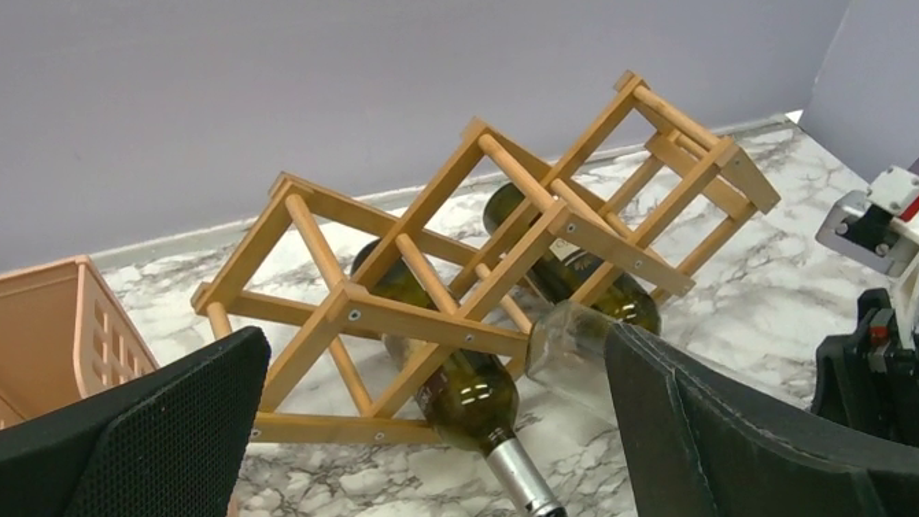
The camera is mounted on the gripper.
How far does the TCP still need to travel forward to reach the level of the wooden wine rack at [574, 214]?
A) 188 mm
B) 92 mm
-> A
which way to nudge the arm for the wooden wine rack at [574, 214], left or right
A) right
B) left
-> A
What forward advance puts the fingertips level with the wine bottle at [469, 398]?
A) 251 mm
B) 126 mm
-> B
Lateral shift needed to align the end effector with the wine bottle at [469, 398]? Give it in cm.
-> 1.2 cm to the right
